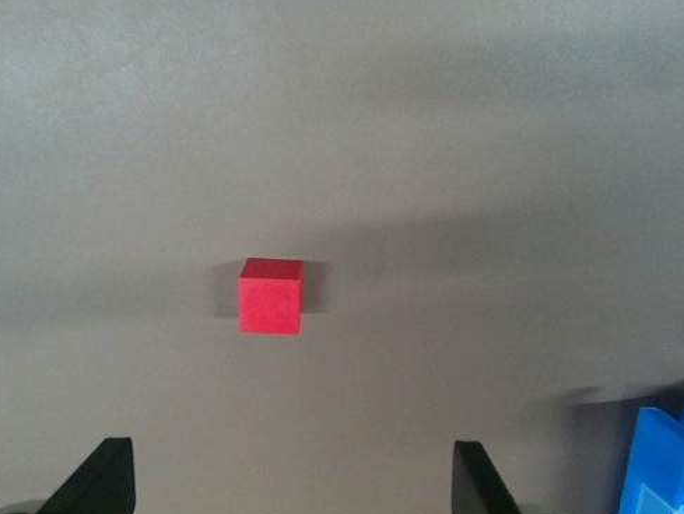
camera to the point at [284, 276] distance pls
~0.294 m
What is the depth value of the point at [206, 297]?
~0.324 m
Estimate how far from the lens the point at [665, 332] is.
~0.345 m
Could you figure out which of the point at [174, 158] and the point at [427, 458] is farther away?
The point at [427, 458]
